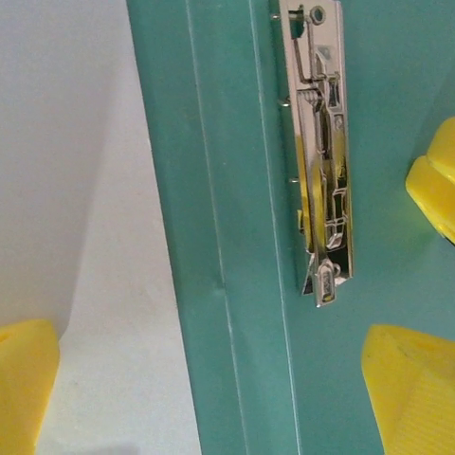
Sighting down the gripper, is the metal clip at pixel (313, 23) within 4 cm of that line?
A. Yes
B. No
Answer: B. No
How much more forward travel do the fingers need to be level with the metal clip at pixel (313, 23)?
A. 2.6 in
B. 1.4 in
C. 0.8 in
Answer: A. 2.6 in
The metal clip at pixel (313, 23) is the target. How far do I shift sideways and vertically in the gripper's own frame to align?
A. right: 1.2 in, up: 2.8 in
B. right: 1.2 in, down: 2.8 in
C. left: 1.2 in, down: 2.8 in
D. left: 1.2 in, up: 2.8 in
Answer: A. right: 1.2 in, up: 2.8 in
